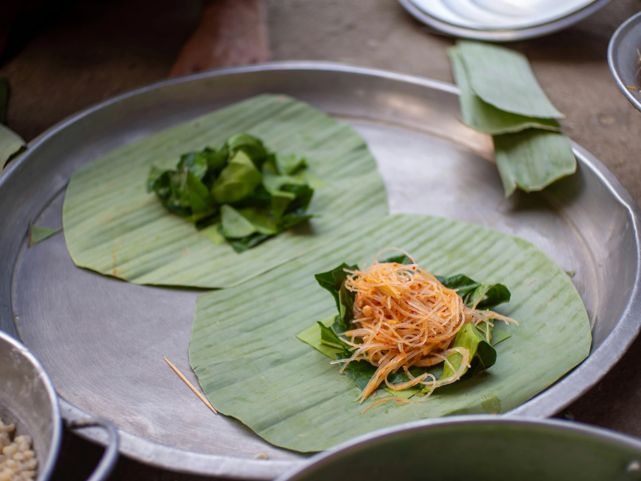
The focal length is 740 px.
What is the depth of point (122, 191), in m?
0.618
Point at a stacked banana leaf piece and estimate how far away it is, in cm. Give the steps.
Location: (512, 115)
Opposite edges: (466, 40), (552, 181)
Apparent size = sqrt((552 - 466)**2 + (181 - 40)**2) = 165 px
Real size ~ 13.9 cm
Distance = focal length * real size / apparent size = 740 * 13.9 / 165 = 62.3 cm
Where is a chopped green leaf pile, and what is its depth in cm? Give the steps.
Location: (236, 190)
Opposite edges: (147, 184), (311, 197)
Apparent size = sqrt((311 - 147)**2 + (197 - 184)**2) = 165 px
Real size ~ 13.2 cm
Distance = focal length * real size / apparent size = 740 * 13.2 / 165 = 59.2 cm
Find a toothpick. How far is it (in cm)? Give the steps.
Location: (191, 387)
Opposite edges: (163, 356), (217, 414)
Apparent size = sqrt((217 - 163)**2 + (414 - 356)**2) = 79 px
Real size ~ 5.0 cm
Distance = focal length * real size / apparent size = 740 * 5.0 / 79 = 46.8 cm
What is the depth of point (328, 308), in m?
0.516
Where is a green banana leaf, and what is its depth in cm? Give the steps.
Location: (320, 394)
Opposite edges: (192, 365), (580, 297)
Apparent size = sqrt((580 - 192)**2 + (365 - 297)**2) = 394 px
Real size ~ 26.3 cm
Distance = focal length * real size / apparent size = 740 * 26.3 / 394 = 49.4 cm
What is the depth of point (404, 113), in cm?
68.9
